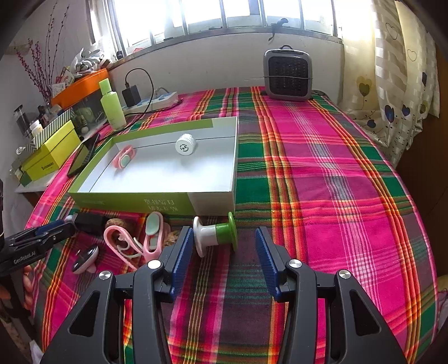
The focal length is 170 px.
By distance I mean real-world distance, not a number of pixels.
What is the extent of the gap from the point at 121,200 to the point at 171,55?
60.4 cm

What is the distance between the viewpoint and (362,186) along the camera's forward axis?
16.1cm

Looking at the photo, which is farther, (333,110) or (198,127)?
(333,110)

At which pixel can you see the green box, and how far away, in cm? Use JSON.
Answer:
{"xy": [157, 201], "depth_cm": 15.9}

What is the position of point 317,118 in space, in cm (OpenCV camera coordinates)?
(19.1, -13.8, 28.8)

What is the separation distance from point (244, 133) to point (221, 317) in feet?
0.82

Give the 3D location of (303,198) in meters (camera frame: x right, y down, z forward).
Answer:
(0.084, 0.011, 0.167)

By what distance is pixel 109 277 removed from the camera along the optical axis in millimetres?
61

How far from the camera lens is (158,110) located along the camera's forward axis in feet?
1.42

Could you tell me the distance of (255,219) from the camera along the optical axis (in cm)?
16.0

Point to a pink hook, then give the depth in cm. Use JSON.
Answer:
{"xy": [120, 240], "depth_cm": 13.6}

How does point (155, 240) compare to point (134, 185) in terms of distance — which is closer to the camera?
point (155, 240)

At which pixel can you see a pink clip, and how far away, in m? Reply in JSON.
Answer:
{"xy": [124, 156], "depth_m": 0.249}

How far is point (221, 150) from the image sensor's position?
24.0cm

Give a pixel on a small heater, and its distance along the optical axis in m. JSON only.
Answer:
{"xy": [288, 74], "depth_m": 0.313}

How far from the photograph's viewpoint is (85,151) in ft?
1.08

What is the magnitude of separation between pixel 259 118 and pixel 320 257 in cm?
25.8

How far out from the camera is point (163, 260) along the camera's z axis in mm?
80

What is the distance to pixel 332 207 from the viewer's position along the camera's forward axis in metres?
0.15

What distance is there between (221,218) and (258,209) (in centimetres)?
3.7

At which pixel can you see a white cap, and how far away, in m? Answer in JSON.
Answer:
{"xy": [184, 144], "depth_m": 0.231}

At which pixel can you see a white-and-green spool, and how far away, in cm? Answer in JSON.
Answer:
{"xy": [216, 234], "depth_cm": 12.8}

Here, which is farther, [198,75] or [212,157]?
[198,75]
